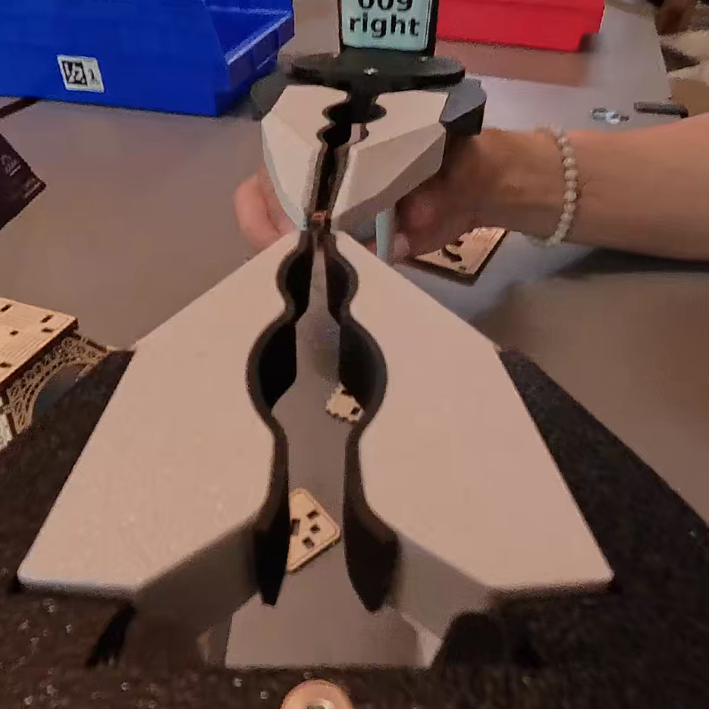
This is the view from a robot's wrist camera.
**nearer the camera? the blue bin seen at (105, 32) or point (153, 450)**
It looks like point (153, 450) is nearer.

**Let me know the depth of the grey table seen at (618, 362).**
Its depth is about 30.9cm.

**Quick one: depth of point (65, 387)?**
Somewhere near 28.1cm.

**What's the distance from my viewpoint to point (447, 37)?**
78.4cm or so.

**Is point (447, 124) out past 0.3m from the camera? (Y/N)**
N.

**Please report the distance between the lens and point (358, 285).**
Point (358, 285) sits about 11.4cm away.

